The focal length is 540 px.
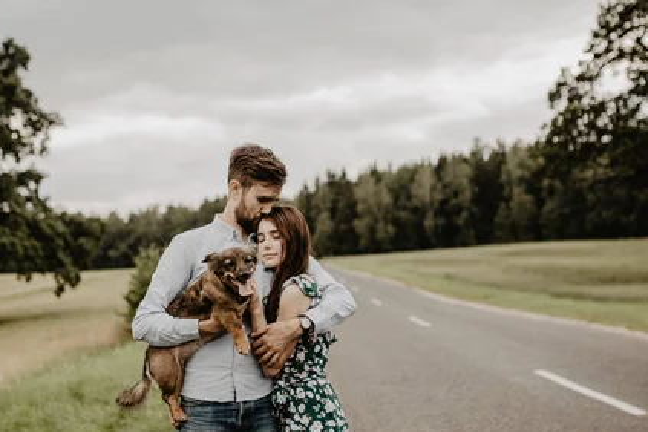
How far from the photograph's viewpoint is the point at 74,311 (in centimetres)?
3199

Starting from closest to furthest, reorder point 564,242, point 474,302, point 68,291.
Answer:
point 474,302 → point 68,291 → point 564,242

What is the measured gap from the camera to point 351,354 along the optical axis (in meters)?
11.2

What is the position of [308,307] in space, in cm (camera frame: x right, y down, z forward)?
(-8, 47, 274)

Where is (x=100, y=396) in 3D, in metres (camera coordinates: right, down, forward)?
(-3.56, 2.87, 8.31)

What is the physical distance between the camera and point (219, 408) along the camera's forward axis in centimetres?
251

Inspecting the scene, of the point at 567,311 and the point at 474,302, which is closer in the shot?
the point at 567,311

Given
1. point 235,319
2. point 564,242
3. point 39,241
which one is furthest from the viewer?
point 564,242

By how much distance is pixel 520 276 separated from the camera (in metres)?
33.1

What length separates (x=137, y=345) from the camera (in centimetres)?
1482

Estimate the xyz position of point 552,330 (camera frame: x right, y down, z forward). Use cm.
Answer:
(550, 277, 1317)

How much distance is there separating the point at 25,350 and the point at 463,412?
58.0 feet

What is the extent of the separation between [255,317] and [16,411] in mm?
7212

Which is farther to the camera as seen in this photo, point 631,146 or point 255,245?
point 631,146

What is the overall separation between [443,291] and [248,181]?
25014 mm

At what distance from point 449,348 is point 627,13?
697 inches

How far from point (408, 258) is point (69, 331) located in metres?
50.9

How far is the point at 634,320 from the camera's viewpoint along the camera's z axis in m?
13.8

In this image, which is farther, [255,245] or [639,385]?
[639,385]

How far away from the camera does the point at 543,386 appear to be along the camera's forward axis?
7805 mm

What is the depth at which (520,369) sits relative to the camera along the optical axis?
29.3 ft

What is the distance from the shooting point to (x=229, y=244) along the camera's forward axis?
272 cm

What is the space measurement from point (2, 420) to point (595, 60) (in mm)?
24203
